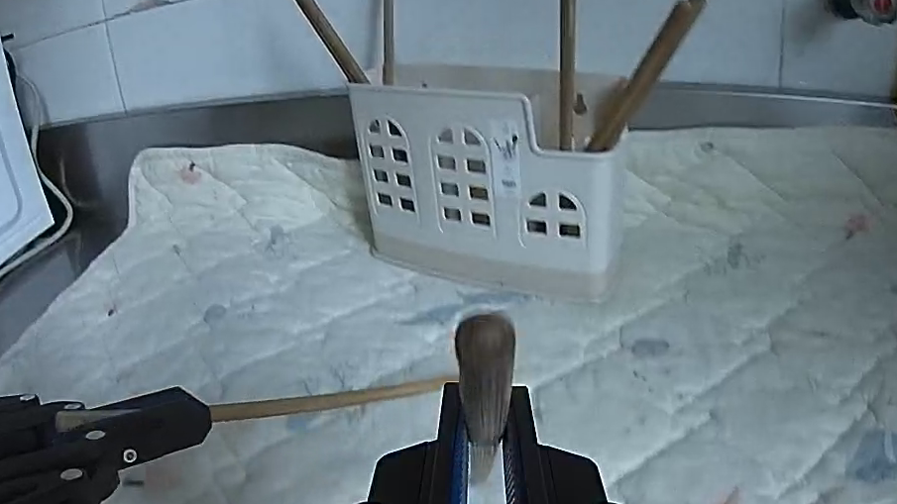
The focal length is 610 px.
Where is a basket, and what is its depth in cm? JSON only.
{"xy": [465, 191], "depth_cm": 40.9}
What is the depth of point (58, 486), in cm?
12.8
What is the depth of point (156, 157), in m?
0.56
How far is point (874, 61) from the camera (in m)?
0.42
